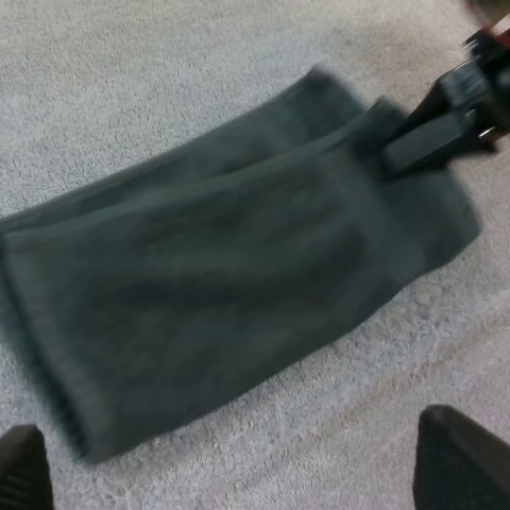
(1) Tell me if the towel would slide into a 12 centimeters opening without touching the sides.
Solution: no
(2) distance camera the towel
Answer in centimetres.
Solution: 37
